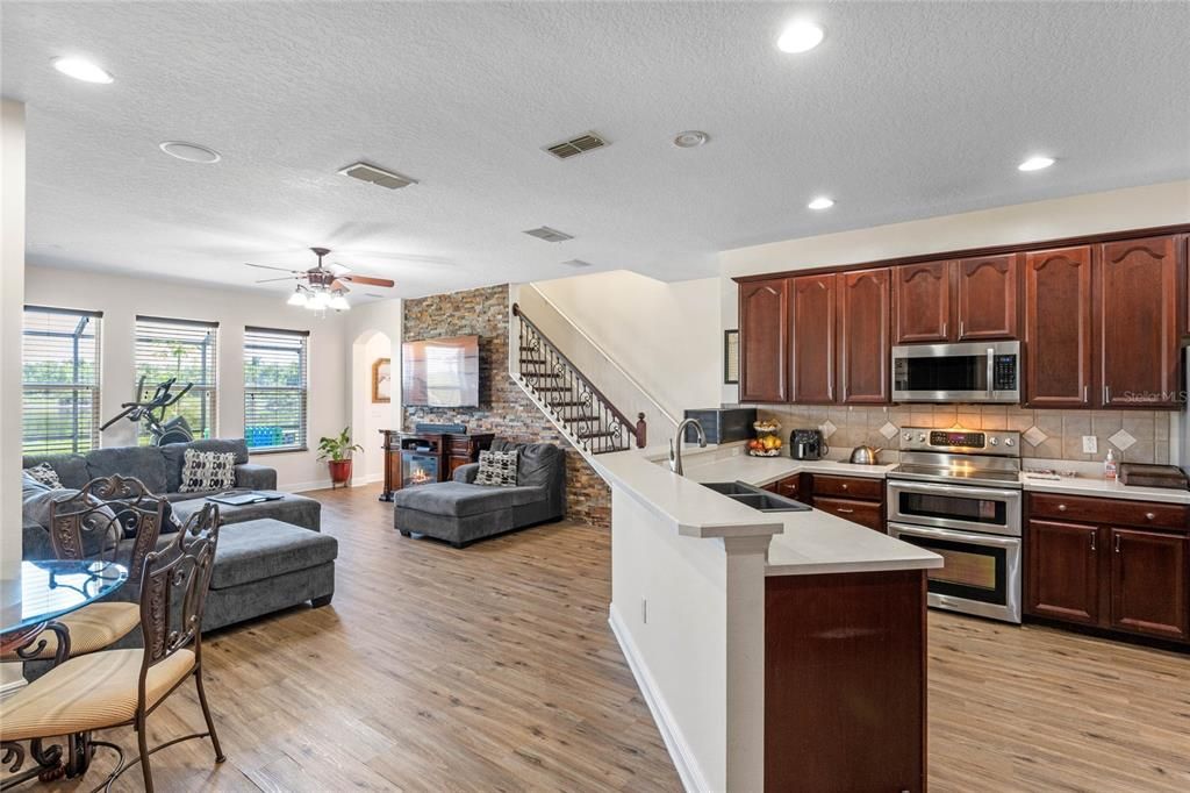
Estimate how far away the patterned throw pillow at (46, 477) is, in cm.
487.9
